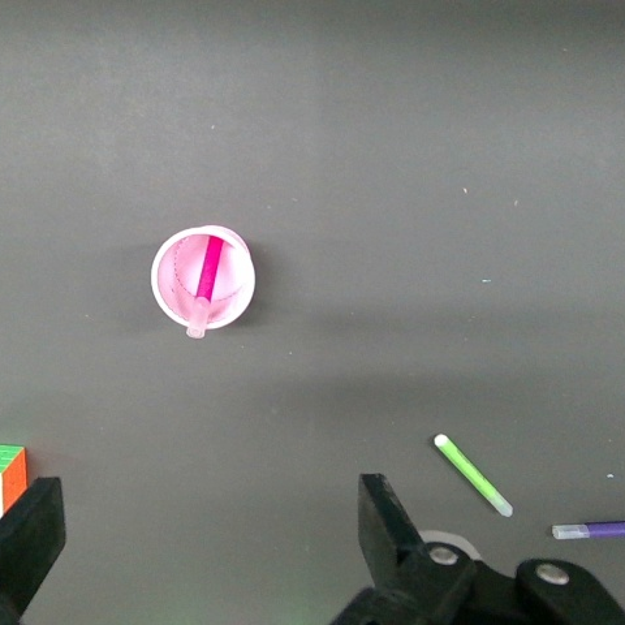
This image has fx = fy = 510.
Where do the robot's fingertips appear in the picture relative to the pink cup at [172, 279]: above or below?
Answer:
below
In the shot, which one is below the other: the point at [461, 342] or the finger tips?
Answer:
the finger tips
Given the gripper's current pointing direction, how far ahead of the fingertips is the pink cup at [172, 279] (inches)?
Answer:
13.6 inches
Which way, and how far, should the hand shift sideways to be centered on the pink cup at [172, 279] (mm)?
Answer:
left: 62 millimeters
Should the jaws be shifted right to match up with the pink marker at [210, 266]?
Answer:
no
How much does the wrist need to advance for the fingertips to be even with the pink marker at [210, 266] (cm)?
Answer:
33.6 centimeters
